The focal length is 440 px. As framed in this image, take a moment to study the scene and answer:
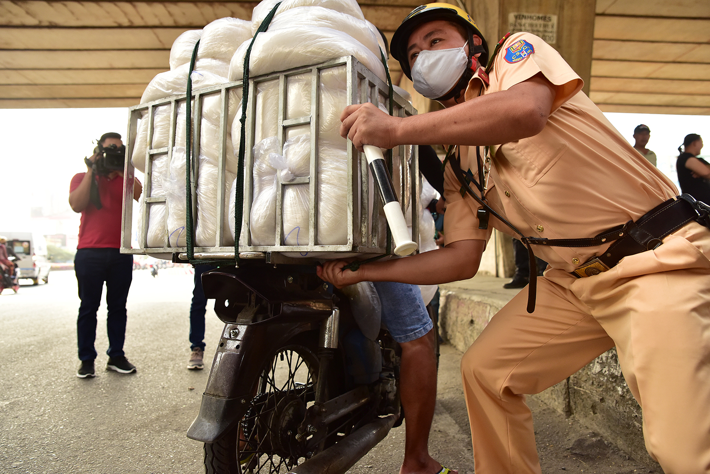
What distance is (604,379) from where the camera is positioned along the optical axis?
2.29 metres

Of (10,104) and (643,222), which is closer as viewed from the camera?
(643,222)

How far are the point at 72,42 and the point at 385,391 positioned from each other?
7.50 metres

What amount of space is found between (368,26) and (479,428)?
1.49 meters

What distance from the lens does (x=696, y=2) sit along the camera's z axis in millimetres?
5785

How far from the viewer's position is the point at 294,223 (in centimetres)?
132

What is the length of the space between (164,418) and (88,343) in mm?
1368

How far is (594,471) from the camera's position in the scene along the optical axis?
2.06 meters

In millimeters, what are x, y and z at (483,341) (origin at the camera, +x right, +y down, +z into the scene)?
(463, 379, 1579)

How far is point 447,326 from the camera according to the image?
15.8ft

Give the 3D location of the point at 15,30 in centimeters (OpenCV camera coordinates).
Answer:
(-491, -298, 631)

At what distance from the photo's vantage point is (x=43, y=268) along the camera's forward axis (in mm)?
16016

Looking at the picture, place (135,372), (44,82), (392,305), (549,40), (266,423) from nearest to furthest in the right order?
1. (266,423)
2. (392,305)
3. (135,372)
4. (549,40)
5. (44,82)

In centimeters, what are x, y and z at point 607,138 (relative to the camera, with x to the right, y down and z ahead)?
(76, -30, 131)

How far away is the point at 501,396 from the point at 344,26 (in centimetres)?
136

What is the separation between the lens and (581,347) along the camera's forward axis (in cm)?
151

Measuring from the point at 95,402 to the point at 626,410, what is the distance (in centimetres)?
328

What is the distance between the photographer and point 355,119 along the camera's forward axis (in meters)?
1.22

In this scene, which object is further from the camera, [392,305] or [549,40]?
[549,40]

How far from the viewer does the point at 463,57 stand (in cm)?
161

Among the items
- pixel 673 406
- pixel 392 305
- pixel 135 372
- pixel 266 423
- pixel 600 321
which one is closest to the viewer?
pixel 673 406

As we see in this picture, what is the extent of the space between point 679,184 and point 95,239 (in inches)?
240

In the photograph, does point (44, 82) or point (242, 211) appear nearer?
point (242, 211)
